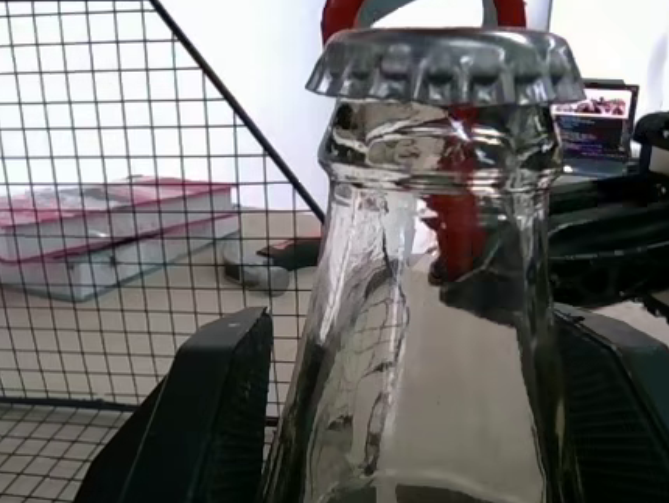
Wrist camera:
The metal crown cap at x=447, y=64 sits 7 cm from the camera.
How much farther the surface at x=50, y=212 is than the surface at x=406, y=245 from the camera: 41 cm.
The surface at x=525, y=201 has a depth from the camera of 7 cm.
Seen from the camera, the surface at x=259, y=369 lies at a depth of 9 cm.
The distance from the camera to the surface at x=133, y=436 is 7 cm.
